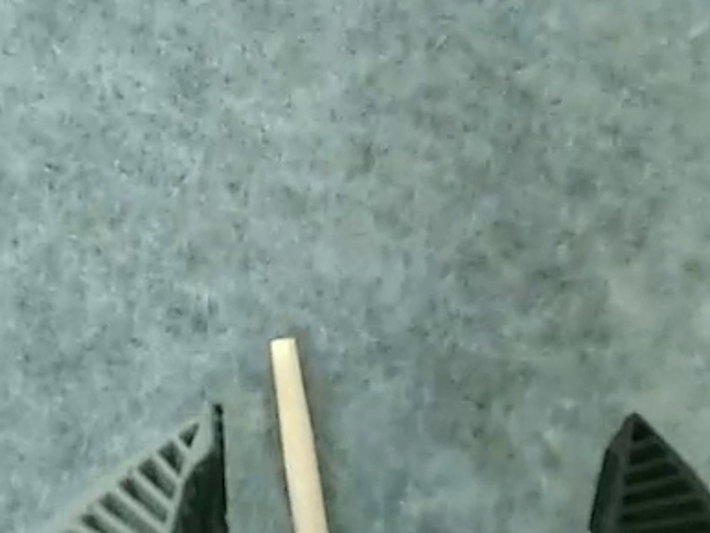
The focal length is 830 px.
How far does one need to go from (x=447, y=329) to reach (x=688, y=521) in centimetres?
8.0

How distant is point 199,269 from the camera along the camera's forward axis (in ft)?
0.54

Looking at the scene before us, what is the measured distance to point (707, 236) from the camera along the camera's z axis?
191mm

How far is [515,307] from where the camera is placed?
17.7 centimetres

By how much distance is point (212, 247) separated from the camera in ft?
0.55

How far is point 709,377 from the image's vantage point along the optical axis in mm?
183

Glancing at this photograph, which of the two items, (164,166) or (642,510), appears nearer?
(642,510)

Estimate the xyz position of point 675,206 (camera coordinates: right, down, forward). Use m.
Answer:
(0.072, -0.013, 0.192)

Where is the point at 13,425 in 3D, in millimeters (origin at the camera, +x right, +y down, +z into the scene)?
(-63, 29, 151)

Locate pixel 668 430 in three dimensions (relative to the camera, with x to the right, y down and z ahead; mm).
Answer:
(67, 35, 178)

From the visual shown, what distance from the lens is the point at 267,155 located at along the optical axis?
175mm

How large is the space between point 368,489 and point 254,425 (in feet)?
0.09

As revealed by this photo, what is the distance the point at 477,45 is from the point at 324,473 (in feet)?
0.33

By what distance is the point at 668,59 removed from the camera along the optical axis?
20.2 centimetres

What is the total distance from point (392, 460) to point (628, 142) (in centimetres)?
9.1

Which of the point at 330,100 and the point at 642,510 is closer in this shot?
the point at 642,510

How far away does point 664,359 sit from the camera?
18.2cm

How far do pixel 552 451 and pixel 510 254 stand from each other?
0.04 metres

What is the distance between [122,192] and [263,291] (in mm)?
34

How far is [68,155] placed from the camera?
16.6 centimetres

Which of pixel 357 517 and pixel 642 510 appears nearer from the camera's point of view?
pixel 642 510
